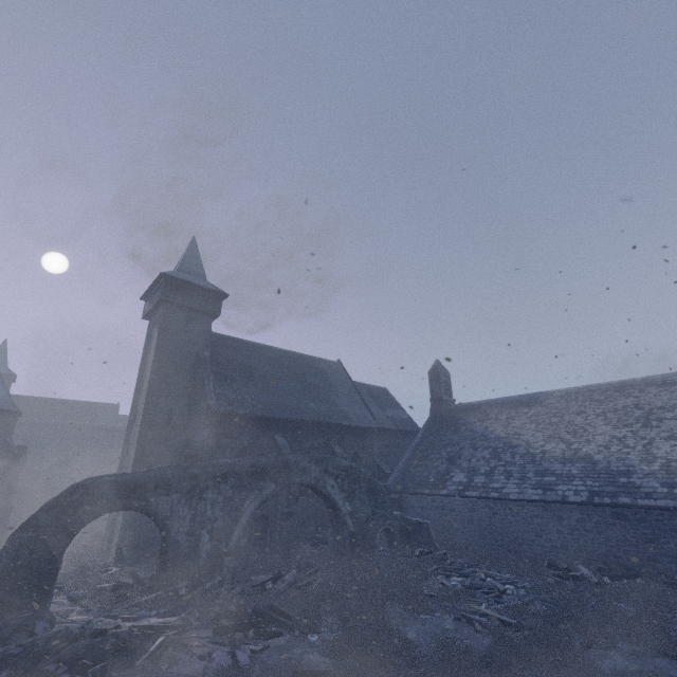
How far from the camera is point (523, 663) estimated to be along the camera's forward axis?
24.0 ft

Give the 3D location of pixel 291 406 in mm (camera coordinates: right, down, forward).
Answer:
(-3059, 4434, 22000)

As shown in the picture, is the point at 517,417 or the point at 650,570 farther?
the point at 517,417

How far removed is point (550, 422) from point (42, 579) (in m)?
23.8

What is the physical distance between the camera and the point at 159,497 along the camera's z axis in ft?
40.1

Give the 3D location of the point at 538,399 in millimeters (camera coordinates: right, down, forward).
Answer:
(13537, 4108, 22859)

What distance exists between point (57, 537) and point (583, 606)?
1617 centimetres

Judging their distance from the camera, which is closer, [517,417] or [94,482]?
[94,482]

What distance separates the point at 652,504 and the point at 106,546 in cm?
2493

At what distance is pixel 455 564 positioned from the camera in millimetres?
15352

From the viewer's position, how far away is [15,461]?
19406 millimetres

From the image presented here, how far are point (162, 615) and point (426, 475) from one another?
635 inches

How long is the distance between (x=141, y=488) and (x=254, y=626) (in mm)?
6055

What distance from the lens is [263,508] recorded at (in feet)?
60.8

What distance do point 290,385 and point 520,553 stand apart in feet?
52.6

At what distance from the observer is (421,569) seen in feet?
47.1

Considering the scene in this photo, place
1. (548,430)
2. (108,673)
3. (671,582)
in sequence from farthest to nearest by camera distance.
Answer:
1. (548,430)
2. (671,582)
3. (108,673)

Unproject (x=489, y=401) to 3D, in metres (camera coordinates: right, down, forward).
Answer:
(11.43, 4.77, 25.67)

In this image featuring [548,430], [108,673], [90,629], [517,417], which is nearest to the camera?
[108,673]

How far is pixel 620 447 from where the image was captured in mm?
16281

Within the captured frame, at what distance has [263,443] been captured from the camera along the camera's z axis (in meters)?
19.6

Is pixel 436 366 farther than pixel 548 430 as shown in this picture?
Yes

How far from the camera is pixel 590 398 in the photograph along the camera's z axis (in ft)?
67.0
